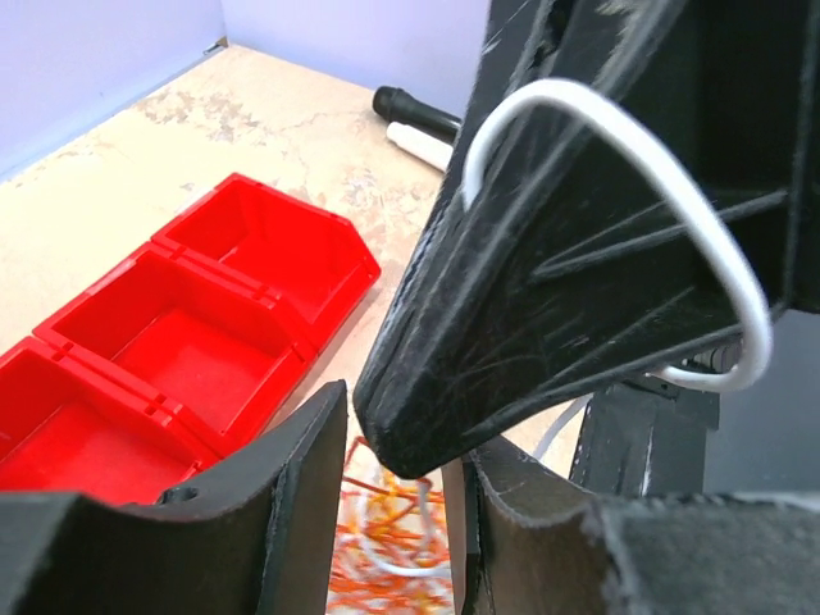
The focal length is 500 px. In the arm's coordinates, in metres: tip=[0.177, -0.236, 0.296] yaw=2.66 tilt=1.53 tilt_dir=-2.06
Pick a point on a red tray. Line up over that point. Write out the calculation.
Red tray: pixel (172, 361)
Spot straight below the gripper: (368, 586)
Gap right in the picture ≈ -0.191 m
Gap up in the picture ≈ 0.184 m
Picture right, in the arm's axes = (cos(yaw), sin(yaw)) = (cos(2.66), sin(2.66)) = (-0.886, 0.463)
Picture up, in the arm's axes = (-sin(yaw), cos(yaw)) = (-0.463, -0.886)
Move = gap right × picture right + gap up × picture up = -0.191 × (-0.886, 0.463) + 0.184 × (-0.463, -0.886) = (0.084, -0.251) m
New position = tip + move = (0.177, -0.236) + (0.084, -0.251) = (0.261, -0.487) m
Length of the move = √(0.084² + (-0.251)²) = 0.265 m
Lined up to begin with (within 0.02 m)? 0.265 ≥ 0.02, so no
